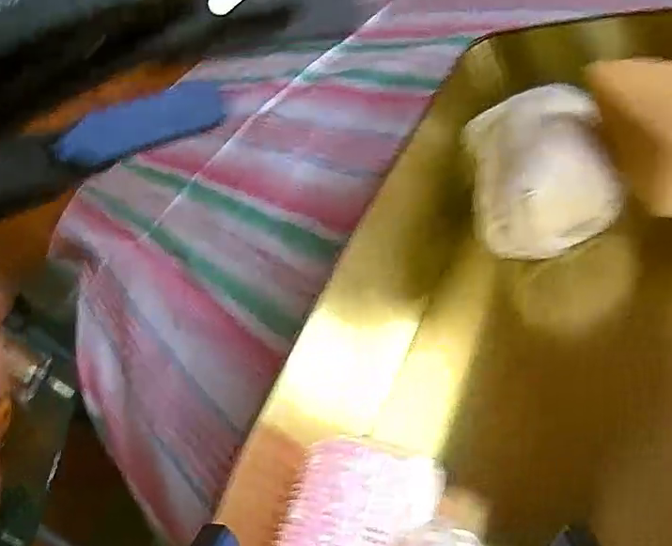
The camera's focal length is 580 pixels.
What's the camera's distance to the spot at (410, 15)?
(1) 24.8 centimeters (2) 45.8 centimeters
2
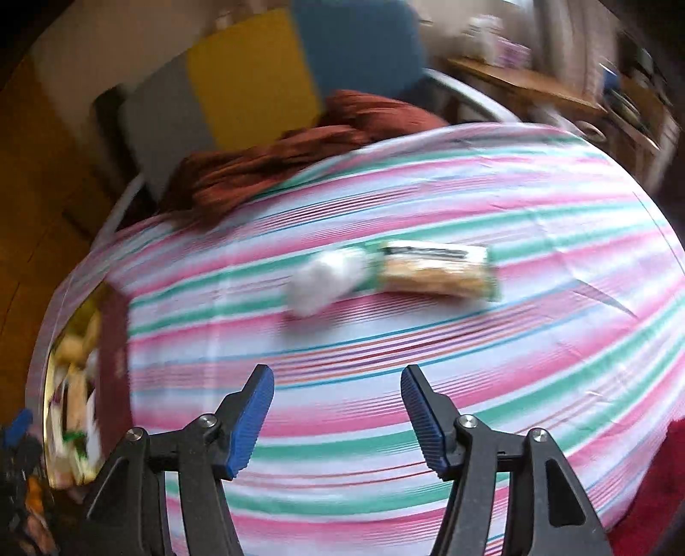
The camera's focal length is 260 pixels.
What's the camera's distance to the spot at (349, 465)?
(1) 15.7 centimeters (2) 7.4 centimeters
1
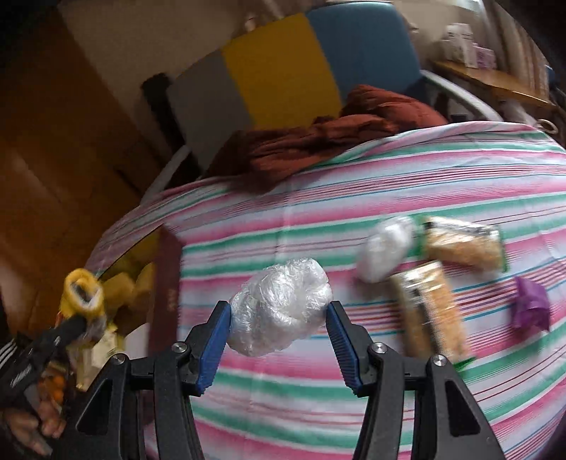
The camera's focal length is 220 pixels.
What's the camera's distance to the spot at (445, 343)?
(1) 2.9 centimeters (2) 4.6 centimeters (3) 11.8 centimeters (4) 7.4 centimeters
3
